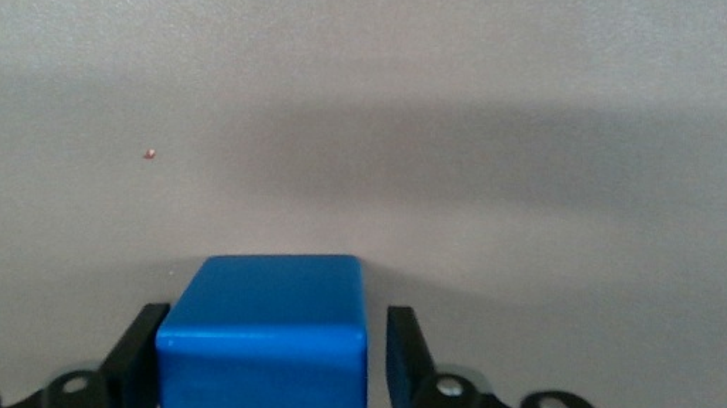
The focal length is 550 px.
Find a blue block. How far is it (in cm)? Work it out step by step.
Position in the image: (261, 344)
Endpoints: (159, 363), (366, 363)
Size in pixels = 366 - 159 = 207 px
Physical size ≈ 4.9 cm
Depth = focal length × physical size / size in pixels = 550 × 4.9 / 207 = 13.0 cm
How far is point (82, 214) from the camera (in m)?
0.18
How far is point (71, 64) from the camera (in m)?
0.17
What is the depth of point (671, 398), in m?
0.18
